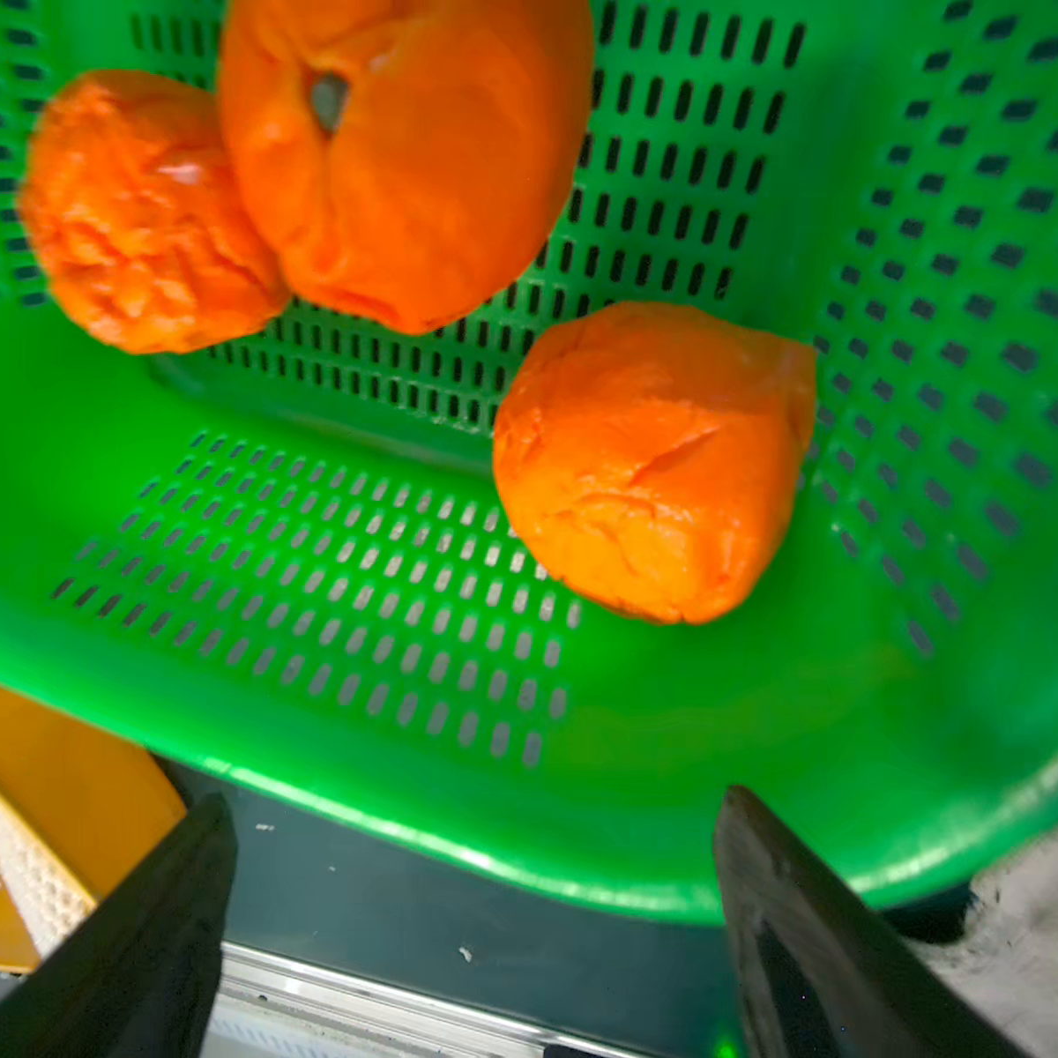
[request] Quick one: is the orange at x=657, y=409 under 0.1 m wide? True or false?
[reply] True
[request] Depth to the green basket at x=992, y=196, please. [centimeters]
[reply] About 9.6 cm.
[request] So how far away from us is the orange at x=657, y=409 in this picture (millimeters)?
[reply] Estimated at 111 mm.
